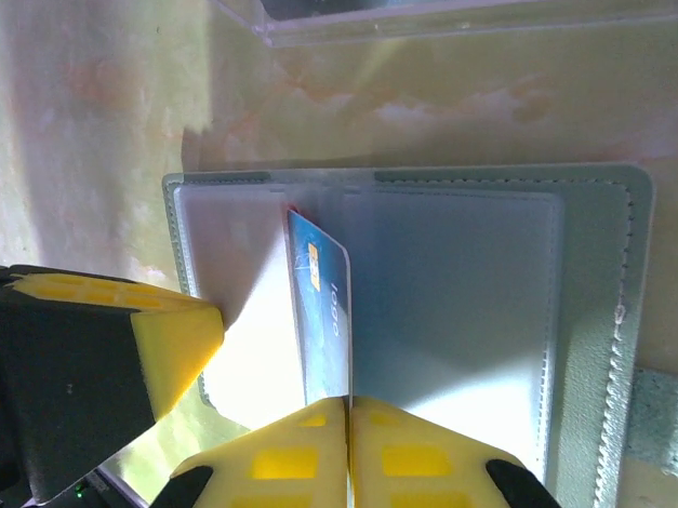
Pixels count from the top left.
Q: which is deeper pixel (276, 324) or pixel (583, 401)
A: pixel (276, 324)
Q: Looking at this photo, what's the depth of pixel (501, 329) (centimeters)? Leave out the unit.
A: 9.5
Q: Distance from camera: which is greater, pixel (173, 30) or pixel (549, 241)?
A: pixel (173, 30)
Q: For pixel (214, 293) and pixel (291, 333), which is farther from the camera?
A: pixel (214, 293)
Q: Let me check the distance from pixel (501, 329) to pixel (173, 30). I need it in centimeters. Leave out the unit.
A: 14.9
